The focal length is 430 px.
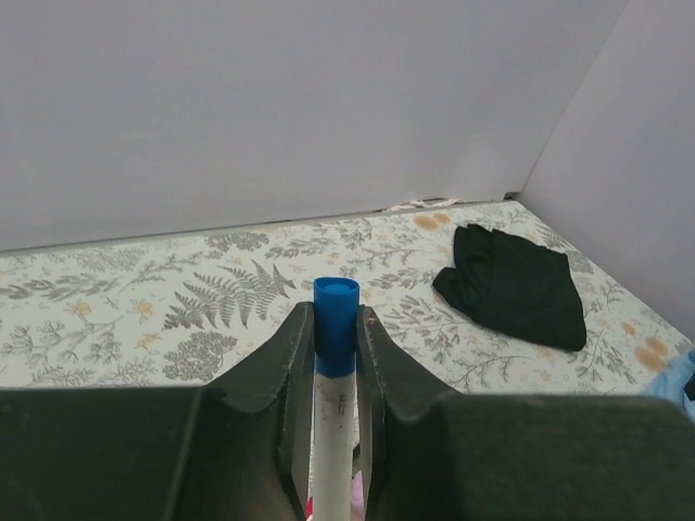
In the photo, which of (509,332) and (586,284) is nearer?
(509,332)

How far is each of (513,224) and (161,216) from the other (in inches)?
22.56

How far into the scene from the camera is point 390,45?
533mm

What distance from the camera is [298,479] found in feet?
0.262

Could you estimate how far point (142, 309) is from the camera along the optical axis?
43.7 centimetres

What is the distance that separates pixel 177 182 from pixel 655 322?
2.273 feet

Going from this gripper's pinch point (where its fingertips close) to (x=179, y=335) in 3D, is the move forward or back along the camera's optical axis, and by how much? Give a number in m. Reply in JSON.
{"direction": "forward", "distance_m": 0.273}

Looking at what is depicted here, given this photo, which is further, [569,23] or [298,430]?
[569,23]

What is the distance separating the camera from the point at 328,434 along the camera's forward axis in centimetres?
14.7

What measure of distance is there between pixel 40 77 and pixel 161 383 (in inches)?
12.09

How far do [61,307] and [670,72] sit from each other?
85.0cm

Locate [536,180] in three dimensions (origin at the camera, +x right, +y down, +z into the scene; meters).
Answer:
(0.387, -0.164, 0.829)

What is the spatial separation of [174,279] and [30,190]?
0.583 feet

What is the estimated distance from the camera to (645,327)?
60.1cm

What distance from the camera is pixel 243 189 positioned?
0.574 metres

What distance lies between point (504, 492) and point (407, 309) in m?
0.500

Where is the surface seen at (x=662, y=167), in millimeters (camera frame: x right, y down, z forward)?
(491, -147, 637)

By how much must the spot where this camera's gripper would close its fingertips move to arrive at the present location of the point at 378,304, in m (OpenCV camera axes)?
(0.049, 0.031, 0.369)

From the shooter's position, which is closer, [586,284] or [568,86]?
[586,284]

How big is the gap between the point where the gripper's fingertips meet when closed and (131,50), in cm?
40.2

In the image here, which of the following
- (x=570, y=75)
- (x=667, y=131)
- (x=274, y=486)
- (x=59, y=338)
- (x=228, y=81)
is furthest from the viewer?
(x=570, y=75)

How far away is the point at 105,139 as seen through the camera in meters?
0.455

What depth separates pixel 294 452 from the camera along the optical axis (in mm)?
75

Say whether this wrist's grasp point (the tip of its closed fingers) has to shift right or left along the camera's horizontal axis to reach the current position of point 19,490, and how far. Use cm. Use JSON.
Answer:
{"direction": "left", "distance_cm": 2.1}

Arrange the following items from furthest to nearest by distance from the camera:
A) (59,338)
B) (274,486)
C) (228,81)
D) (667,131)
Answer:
(667,131) > (228,81) > (59,338) > (274,486)

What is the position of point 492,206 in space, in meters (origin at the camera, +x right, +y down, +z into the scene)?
(0.282, -0.106, 0.781)

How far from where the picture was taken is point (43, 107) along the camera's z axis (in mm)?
411
